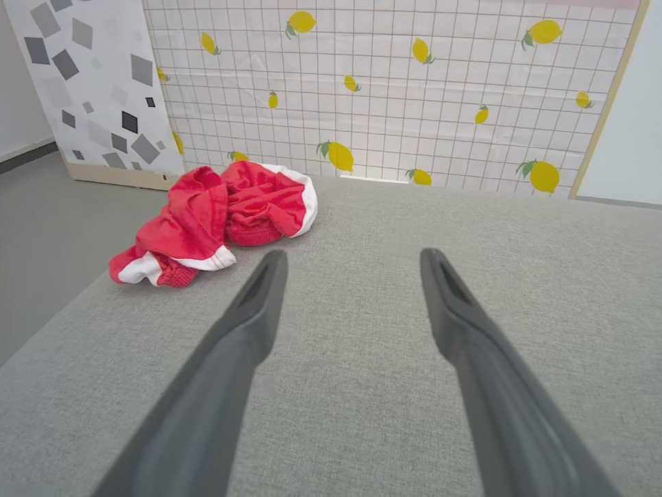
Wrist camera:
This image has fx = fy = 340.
### Can you tell how far pixel 301,197 is from the camera in centimetres? Roughly is fine.
Approximately 37 centimetres.

### Who's closer to the camera, pixel 383,238 or pixel 298,324?
Pixel 298,324.

### How far back from pixel 583,249 is pixel 3,310 along the optical axis in centimetres? Roughly is fine.
Approximately 46 centimetres.

